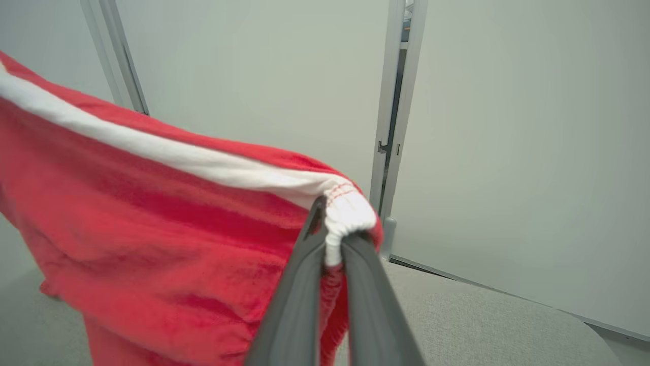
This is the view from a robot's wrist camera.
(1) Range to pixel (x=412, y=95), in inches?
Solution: around 25.5 in
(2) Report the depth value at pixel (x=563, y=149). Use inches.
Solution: around 22.7 in
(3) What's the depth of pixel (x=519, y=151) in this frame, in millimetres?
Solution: around 613 mm
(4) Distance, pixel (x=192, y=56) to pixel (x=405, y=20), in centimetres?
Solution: around 67.5 cm
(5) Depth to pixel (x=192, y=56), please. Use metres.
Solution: around 0.821 m
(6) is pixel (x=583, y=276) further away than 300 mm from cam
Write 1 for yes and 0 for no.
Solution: 1
